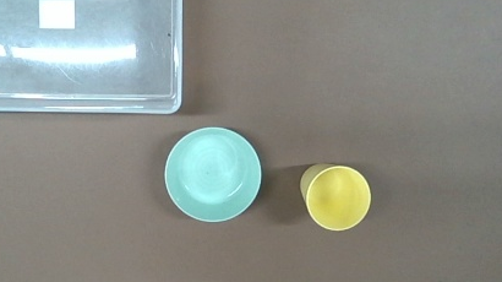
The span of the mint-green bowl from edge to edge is 0.120 m.
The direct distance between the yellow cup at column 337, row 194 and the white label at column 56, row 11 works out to 0.423 m.
